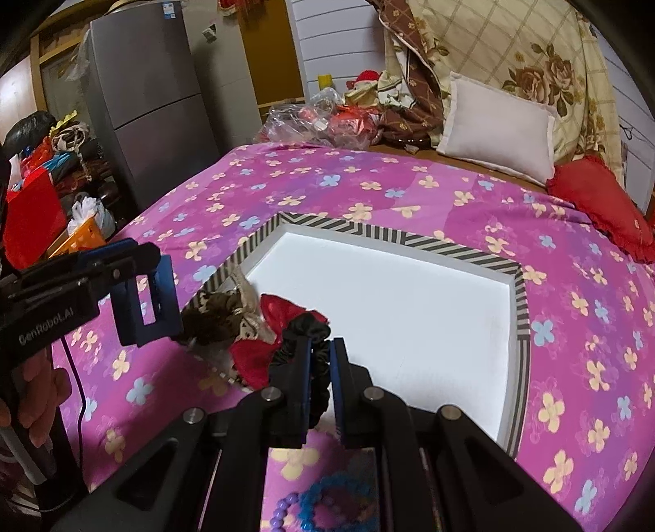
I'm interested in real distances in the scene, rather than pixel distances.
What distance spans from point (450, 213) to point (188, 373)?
406mm

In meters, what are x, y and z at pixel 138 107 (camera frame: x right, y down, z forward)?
(-0.843, -0.819, 0.748)

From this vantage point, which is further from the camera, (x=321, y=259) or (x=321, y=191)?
(x=321, y=191)

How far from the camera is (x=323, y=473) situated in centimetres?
15.0

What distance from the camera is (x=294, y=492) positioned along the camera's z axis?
5.52 inches

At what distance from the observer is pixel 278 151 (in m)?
0.718

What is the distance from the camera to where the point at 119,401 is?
204 millimetres

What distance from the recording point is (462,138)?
1.933ft

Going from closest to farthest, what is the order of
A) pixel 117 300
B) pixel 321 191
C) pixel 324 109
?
pixel 117 300
pixel 321 191
pixel 324 109

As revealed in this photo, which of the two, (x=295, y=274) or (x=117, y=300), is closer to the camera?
(x=117, y=300)

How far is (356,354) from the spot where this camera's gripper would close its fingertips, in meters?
0.102

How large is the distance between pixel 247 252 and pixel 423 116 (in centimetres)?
72.7

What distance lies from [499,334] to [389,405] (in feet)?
0.698

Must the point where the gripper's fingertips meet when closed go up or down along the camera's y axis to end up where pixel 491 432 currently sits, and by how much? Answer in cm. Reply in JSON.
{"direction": "down", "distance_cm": 8.9}

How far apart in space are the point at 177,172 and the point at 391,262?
1.280 metres

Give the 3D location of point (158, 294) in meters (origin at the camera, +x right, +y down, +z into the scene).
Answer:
(-0.119, 0.011, 0.162)

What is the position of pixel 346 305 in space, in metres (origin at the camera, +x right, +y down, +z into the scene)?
(0.033, 0.026, 0.260)

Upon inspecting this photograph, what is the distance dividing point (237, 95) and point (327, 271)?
152.9cm

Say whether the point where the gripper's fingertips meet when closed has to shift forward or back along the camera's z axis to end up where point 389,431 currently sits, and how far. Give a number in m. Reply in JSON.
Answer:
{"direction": "back", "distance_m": 0.075}

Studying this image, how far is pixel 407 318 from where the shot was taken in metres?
0.236

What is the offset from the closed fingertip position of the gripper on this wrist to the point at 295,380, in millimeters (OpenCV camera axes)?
(-8, -1, -47)

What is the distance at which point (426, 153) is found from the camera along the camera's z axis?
2.194 feet

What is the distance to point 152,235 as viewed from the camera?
1.557ft

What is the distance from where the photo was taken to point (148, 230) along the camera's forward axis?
1.651 feet

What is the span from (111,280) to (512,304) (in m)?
0.348

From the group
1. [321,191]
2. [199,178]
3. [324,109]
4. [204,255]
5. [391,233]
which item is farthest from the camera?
[324,109]

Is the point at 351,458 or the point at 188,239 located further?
the point at 188,239
